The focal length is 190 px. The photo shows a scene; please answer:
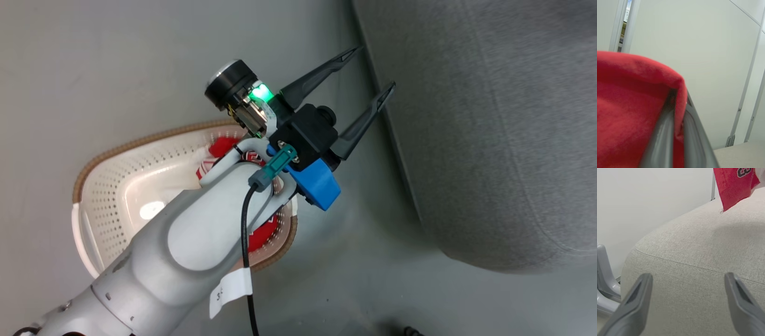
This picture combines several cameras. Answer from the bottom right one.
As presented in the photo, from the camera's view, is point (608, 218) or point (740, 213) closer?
point (740, 213)

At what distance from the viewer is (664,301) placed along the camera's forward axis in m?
0.356

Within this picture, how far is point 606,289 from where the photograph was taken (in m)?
0.709

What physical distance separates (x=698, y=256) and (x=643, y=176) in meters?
0.561

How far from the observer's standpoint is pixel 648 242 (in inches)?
16.51

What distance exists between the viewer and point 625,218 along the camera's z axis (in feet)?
2.434

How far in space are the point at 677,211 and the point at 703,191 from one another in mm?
352

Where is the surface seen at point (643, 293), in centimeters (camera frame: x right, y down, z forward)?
(-1.7, 2.0, 9.1)

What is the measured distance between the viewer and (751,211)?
0.500m

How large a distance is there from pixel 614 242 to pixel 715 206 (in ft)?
1.269

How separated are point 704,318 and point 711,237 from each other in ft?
0.516

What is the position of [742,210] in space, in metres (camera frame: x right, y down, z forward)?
(0.166, -0.112, 0.512)

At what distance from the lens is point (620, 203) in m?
0.707

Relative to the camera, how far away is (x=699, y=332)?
0.333 m

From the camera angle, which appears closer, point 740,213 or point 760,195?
point 740,213

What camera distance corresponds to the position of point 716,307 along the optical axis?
30.1 cm

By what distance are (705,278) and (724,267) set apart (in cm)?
3.6

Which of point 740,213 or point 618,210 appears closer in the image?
point 740,213

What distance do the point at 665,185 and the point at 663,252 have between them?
24.82 inches

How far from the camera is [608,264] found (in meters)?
0.703

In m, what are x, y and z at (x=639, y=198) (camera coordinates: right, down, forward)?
(-0.162, -0.214, 0.788)
